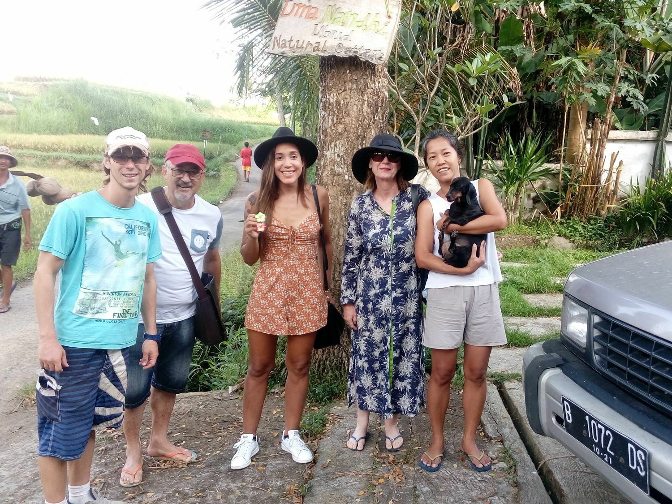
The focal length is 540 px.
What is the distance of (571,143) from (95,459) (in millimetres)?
8219

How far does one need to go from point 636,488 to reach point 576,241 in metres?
7.02

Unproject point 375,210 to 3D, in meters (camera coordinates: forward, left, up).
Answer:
(3.02, -0.23, 0.23)

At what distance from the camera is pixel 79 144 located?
16.1 ft

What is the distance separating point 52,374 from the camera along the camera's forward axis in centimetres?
237

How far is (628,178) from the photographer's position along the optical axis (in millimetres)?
8680

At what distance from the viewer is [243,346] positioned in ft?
14.7

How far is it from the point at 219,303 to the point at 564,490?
7.00 feet

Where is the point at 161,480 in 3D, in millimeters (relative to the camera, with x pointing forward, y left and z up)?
(3058, 959, -1262)

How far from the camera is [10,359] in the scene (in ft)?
16.5

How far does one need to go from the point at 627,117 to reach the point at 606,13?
86.1 inches

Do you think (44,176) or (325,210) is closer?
(325,210)

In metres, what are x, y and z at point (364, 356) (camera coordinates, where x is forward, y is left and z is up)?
(3.10, -0.17, -0.60)

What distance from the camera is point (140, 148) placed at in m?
2.49

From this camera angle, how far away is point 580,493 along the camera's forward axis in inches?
102

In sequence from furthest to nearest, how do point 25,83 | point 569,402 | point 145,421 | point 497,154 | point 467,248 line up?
1. point 497,154
2. point 25,83
3. point 145,421
4. point 467,248
5. point 569,402

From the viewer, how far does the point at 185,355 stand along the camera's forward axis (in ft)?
10.1

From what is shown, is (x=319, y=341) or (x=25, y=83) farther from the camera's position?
(x=25, y=83)

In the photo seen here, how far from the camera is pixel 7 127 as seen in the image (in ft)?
15.8

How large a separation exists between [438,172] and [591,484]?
1.79 metres

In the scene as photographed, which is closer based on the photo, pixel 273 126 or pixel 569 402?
pixel 569 402

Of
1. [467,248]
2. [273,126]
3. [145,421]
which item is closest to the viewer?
[467,248]

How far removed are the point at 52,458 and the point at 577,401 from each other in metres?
2.23
